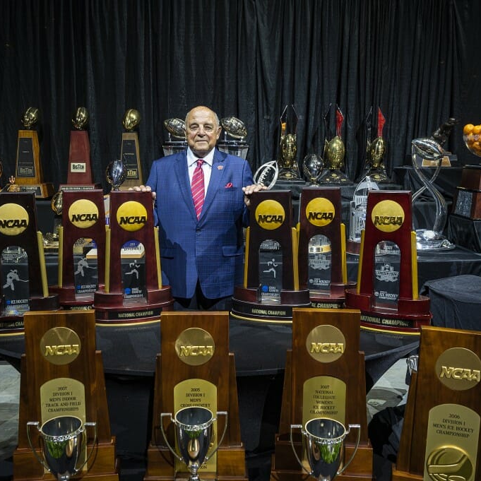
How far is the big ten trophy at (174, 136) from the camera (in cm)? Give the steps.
Endpoints: (172, 117), (175, 153)
Actual size ≈ 24.2 cm
Size in pixels = √((175 - 172)² + (153 - 117)²) = 36 px
Focal length ≈ 540 px
Distance from the camera = focal length × actual size / size in pixels = 540 × 24.2 / 36 = 363.0 cm
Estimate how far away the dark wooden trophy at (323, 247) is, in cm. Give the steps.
Endpoints: (318, 187), (324, 307)
Actual size ≈ 36.9 cm
Size in pixels = √((324 - 318)² + (307 - 187)²) = 120 px
Distance from the camera = focal length × actual size / size in pixels = 540 × 36.9 / 120 = 166.1 cm
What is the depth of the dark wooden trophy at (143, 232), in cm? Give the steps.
Endpoints: (133, 191), (133, 324)
Actual size ≈ 38.7 cm
Size in pixels = 324 - 191 = 133 px
Distance from the camera = focal length × actual size / size in pixels = 540 × 38.7 / 133 = 157.1 cm
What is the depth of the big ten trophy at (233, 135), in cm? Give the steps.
Endpoints: (233, 116), (233, 155)
Actual size ≈ 26.4 cm
Size in pixels = 155 - 116 = 39 px
Distance from the camera = focal length × actual size / size in pixels = 540 × 26.4 / 39 = 365.5 cm
